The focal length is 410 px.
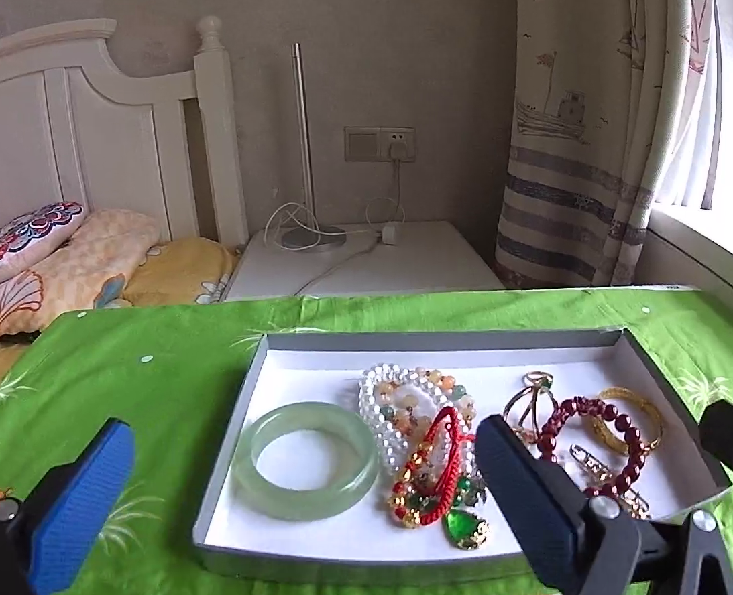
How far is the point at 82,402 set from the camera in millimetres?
250

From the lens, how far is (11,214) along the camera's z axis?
878 mm

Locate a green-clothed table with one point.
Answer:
(146, 375)

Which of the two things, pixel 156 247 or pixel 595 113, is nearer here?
pixel 595 113

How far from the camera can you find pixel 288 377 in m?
0.286

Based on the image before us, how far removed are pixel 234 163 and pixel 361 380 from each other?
2.666ft

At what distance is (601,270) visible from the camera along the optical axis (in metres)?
0.596

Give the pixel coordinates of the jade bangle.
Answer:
(307, 460)

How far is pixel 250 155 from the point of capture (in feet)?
3.114

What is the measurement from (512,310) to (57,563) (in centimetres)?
38.4

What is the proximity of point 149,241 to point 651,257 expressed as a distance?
103.6 cm

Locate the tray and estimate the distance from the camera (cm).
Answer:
(327, 566), 14.3 cm

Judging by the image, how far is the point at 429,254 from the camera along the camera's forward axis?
86.9 centimetres

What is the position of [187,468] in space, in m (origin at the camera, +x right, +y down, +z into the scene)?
(-0.103, 0.102, 0.211)

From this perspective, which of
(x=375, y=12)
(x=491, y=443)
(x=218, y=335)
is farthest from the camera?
(x=375, y=12)

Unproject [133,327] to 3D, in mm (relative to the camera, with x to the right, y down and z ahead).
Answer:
(-217, 28, 344)

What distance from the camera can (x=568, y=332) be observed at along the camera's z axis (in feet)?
0.961

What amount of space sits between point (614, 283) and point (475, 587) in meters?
0.554

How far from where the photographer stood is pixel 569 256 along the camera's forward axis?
74.5 centimetres

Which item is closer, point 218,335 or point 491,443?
point 491,443
